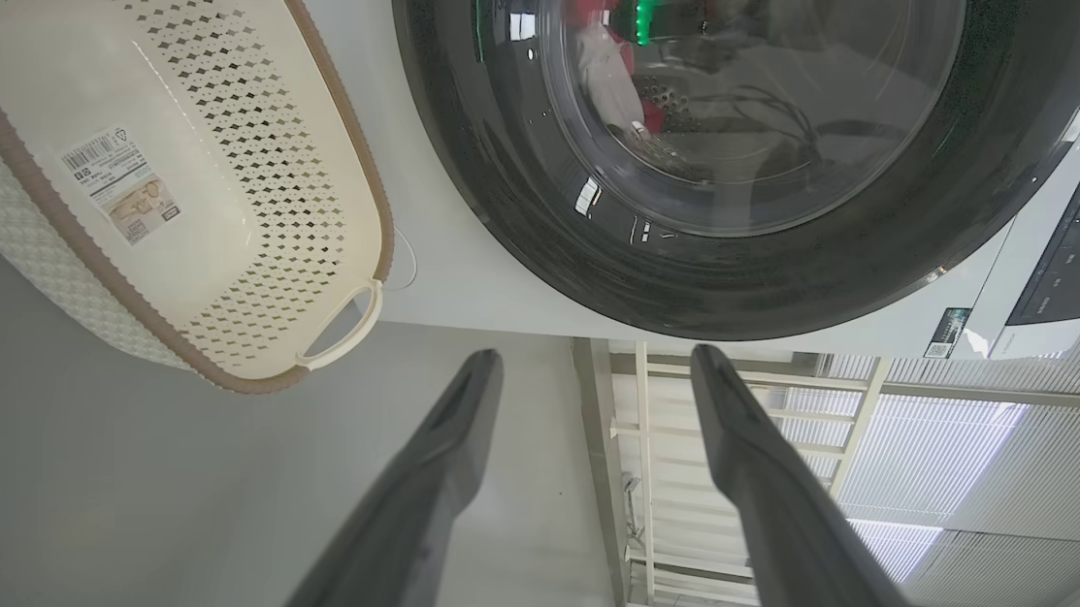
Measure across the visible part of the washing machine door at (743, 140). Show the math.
Physical size: about 45.6 cm
Edges: (430, 140), (1059, 140)
Size in the image = 1059 - 430 = 629 px
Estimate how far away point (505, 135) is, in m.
0.379
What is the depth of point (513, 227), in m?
0.405
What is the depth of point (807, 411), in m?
1.632
